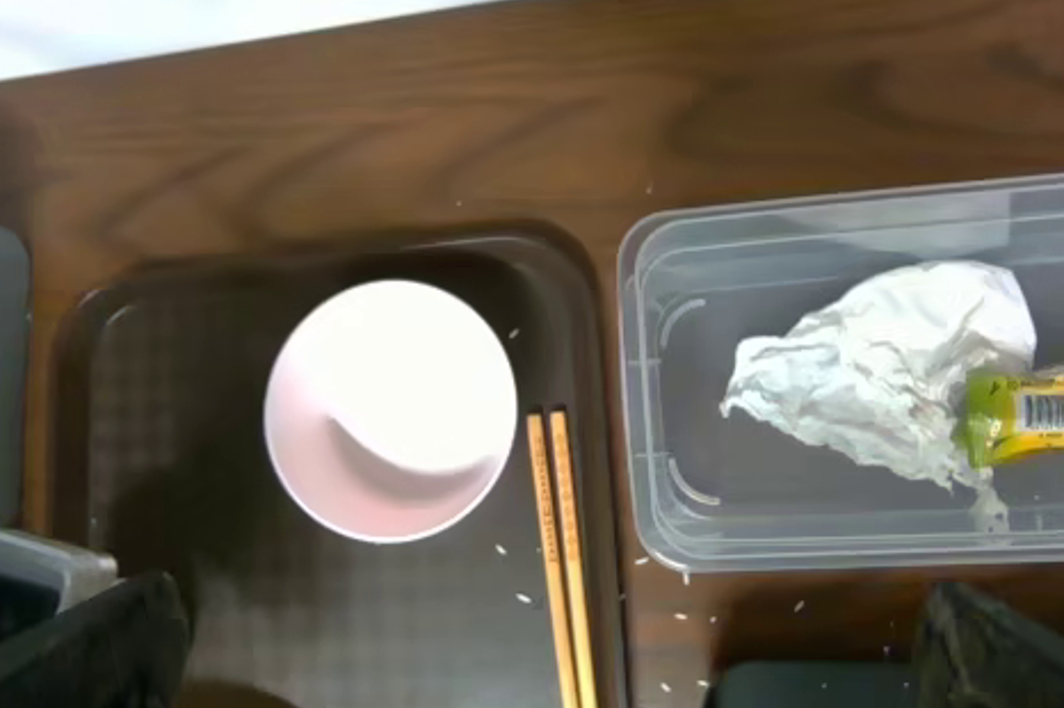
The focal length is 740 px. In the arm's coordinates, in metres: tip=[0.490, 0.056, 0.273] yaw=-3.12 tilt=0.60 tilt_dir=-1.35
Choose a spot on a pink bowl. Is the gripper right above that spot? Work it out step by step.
Pink bowl: pixel (391, 387)
Where the gripper would land: (616, 528)
Gap right in the image ≈ -0.115 m
Gap up in the image ≈ 0.070 m
Image right, in the arm's axes = (cos(yaw), sin(yaw)) = (cos(-3.12), sin(-3.12)) = (-1.000, -0.022)
Image up, in the arm's axes = (-sin(yaw), cos(yaw)) = (0.022, -1.000)
Move = gap right × image right + gap up × image up = -0.115 × (-1.000, -0.022) + 0.070 × (0.022, -1.000) = (0.117, -0.067) m
Goal = tip + move = (0.490, 0.056) + (0.117, -0.067) = (0.607, -0.011) m
Length of the move = √(0.117² + (-0.067)²) = 0.135 m
Lined up (within 0.02 m)? 0.135 ≥ 0.02, so no
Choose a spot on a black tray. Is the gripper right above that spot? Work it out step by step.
Black tray: pixel (380, 638)
Where the gripper would land: (616, 528)
Gap right in the image ≈ -0.119 m
Gap up in the image ≈ -0.056 m
Image right, in the arm's axes = (cos(yaw), sin(yaw)) = (cos(-3.12), sin(-3.12)) = (-1.000, -0.022)
Image up, in the arm's axes = (-sin(yaw), cos(yaw)) = (0.022, -1.000)
Move = gap right × image right + gap up × image up = -0.119 × (-1.000, -0.022) + (-0.056) × (0.022, -1.000) = (0.118, 0.059) m
Goal = tip + move = (0.490, 0.056) + (0.118, 0.059) = (0.608, 0.115) m
Length of the move = √(0.118² + 0.059²) = 0.132 m
Lined up (within 0.02 m)? 0.132 ≥ 0.02, so no
